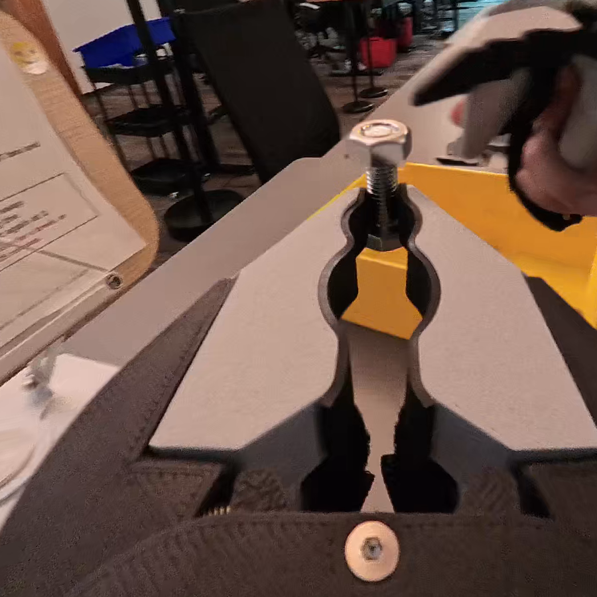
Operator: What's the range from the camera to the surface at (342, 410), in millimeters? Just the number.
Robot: 81
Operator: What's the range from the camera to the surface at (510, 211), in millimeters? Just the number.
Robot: 503
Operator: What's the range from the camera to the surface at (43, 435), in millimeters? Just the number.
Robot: 467
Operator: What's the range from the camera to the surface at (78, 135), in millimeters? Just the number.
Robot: 397
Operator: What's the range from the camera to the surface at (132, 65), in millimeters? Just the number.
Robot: 2203
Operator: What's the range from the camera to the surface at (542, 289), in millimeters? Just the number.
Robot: 85
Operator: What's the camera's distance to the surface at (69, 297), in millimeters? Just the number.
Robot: 370
